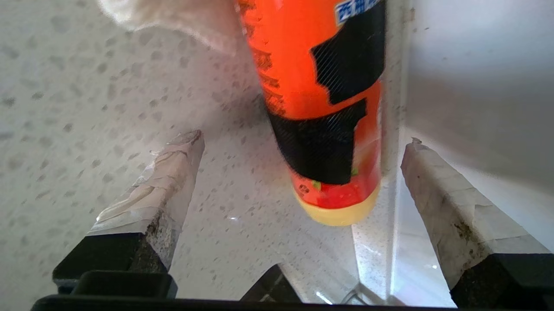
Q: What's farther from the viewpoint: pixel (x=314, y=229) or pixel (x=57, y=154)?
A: Between pixel (x=57, y=154) and pixel (x=314, y=229), the one that lies farther from the camera is pixel (x=314, y=229).
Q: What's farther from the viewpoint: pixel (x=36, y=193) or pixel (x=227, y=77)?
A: Between pixel (x=227, y=77) and pixel (x=36, y=193), the one that lies farther from the camera is pixel (x=227, y=77).
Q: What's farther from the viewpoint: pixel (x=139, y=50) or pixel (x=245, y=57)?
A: Between pixel (x=245, y=57) and pixel (x=139, y=50), the one that lies farther from the camera is pixel (x=245, y=57).
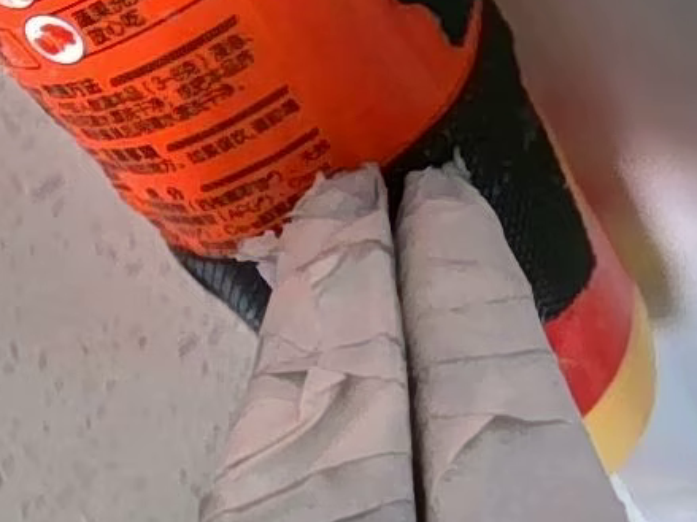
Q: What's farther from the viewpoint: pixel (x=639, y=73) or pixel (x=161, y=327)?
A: Between pixel (x=161, y=327) and pixel (x=639, y=73), the one that lies farther from the camera is pixel (x=161, y=327).
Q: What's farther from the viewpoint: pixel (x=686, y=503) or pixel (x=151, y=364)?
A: Between pixel (x=151, y=364) and pixel (x=686, y=503), the one that lies farther from the camera is pixel (x=686, y=503).
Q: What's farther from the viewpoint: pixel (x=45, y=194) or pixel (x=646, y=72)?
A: Between pixel (x=646, y=72) and pixel (x=45, y=194), the one that lies farther from the camera is pixel (x=45, y=194).
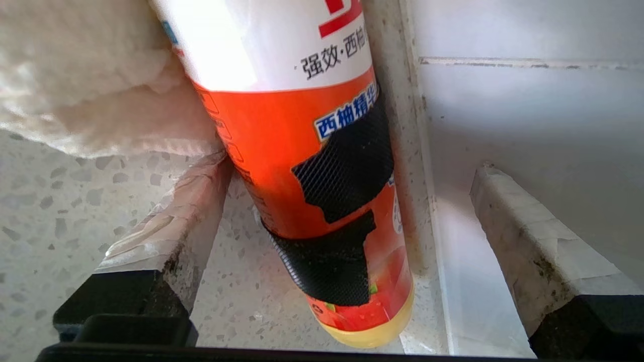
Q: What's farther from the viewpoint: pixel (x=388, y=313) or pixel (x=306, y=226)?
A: Between pixel (x=306, y=226) and pixel (x=388, y=313), the one that lies farther from the camera is pixel (x=388, y=313).
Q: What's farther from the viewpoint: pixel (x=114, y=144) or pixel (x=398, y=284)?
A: Between pixel (x=398, y=284) and pixel (x=114, y=144), the one that lies farther from the camera is pixel (x=398, y=284).
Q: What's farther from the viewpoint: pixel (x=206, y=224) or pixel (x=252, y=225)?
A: Between pixel (x=252, y=225) and pixel (x=206, y=224), the one that lies farther from the camera is pixel (x=252, y=225).
